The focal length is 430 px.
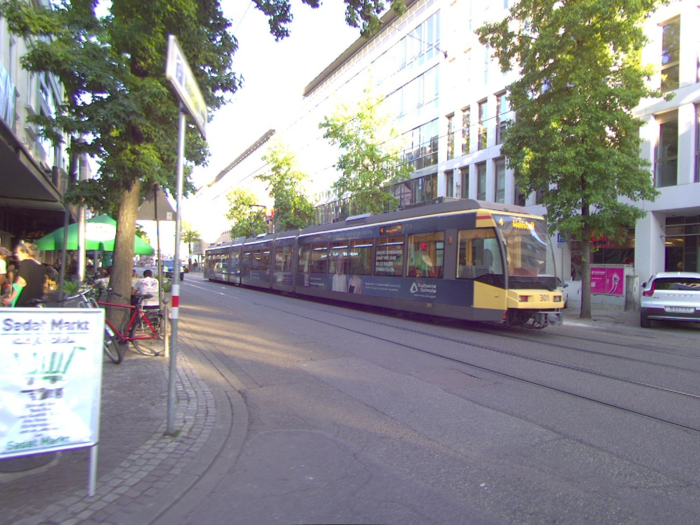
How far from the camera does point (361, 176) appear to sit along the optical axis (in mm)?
25814

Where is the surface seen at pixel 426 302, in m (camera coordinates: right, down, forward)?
(2.12, 1.08, 11.97)

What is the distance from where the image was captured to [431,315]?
1258cm

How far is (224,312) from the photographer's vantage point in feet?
43.7

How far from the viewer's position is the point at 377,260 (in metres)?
14.3

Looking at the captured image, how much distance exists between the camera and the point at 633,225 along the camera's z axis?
57.5ft

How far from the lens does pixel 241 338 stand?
29.0ft

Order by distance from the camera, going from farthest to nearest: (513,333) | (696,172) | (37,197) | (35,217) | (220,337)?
(35,217) > (696,172) > (37,197) > (513,333) > (220,337)

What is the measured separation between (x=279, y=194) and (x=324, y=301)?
23801 millimetres

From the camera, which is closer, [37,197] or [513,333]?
[513,333]

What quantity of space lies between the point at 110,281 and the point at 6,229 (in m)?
17.3

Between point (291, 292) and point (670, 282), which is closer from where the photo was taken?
point (670, 282)

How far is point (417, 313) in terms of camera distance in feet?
42.9

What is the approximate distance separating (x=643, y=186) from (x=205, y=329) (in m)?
15.2

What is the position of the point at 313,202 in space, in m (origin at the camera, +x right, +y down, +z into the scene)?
(-3.84, -6.05, 44.99)

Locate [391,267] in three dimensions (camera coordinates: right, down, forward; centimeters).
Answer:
(129, 17, 1359)

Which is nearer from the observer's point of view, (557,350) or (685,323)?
(557,350)

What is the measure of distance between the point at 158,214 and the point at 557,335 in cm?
907

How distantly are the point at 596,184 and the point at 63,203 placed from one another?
1507 centimetres

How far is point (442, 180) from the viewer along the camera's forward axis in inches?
1091

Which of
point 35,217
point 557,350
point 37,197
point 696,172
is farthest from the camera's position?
point 35,217

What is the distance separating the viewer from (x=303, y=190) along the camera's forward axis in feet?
137

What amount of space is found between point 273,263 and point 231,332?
1403cm
